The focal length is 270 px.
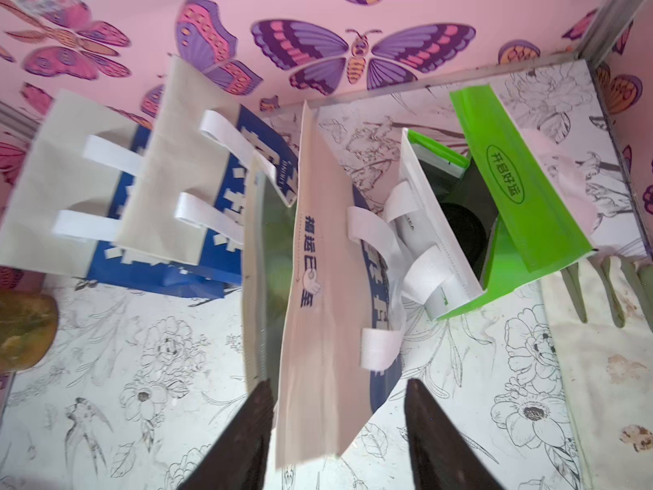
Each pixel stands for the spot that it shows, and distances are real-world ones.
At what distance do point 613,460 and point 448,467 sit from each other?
42.8cm

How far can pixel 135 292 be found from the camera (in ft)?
1.875

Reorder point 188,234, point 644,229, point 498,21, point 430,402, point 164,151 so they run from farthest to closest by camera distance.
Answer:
point 498,21 → point 644,229 → point 188,234 → point 164,151 → point 430,402

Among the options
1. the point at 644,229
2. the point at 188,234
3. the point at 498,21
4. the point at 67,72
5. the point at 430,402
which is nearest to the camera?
the point at 430,402

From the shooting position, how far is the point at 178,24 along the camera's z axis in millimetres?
469

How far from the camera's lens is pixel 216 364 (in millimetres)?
482

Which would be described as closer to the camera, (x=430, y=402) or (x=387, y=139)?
(x=430, y=402)

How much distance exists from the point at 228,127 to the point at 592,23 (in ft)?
1.965

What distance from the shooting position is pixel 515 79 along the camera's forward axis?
18.35 inches

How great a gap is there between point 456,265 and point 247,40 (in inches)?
20.25

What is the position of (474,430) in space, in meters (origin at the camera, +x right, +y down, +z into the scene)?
(0.196, 0.227, 0.356)

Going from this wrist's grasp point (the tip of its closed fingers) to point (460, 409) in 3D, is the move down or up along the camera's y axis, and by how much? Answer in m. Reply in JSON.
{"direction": "down", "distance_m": 0.158}

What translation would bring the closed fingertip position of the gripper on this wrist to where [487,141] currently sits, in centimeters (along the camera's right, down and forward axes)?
(10.0, -11.2, 7.8)

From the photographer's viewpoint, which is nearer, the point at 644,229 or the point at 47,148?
the point at 47,148

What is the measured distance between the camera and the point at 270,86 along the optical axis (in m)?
0.572

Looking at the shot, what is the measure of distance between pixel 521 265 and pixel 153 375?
23.09 inches

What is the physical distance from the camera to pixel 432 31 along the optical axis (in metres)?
0.455

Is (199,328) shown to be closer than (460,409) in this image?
No

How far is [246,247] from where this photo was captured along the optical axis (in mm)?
211

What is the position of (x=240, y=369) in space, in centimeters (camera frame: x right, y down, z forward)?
(-14.2, 19.2, 46.8)

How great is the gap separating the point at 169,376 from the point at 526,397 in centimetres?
55.8

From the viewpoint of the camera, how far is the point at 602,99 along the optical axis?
16.40 inches

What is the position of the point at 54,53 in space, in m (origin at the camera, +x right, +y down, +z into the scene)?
(-0.503, -0.331, 0.525)

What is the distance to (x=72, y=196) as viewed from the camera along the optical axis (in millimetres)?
328

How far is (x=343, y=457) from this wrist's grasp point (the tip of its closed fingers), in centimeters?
37.7

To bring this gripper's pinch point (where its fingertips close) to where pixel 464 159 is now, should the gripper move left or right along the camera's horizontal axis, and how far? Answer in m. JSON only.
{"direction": "right", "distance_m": 0.091}

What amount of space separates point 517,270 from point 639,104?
0.455 m
